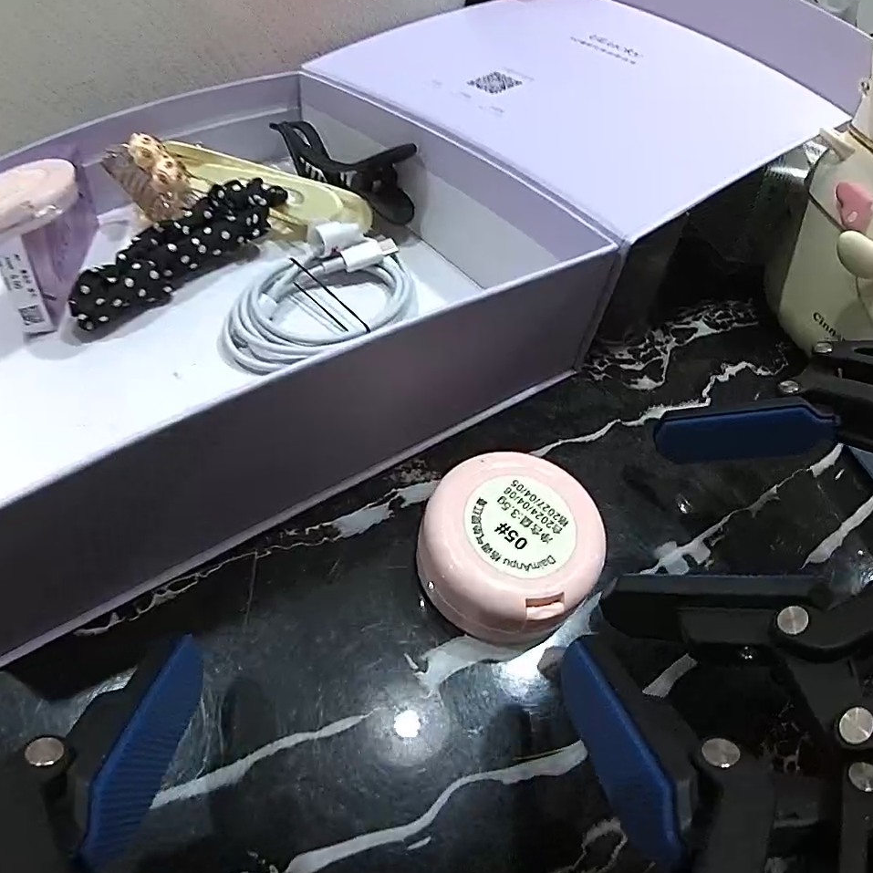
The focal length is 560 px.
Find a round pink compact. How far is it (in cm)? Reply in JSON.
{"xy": [514, 539], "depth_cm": 13.3}
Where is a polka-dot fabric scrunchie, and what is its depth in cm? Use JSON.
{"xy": [174, 251], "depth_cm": 19.2}
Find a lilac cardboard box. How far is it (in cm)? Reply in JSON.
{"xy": [52, 424], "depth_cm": 16.8}
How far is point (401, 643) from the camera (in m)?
0.14
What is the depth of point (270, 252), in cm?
22.3
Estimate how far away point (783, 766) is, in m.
0.12
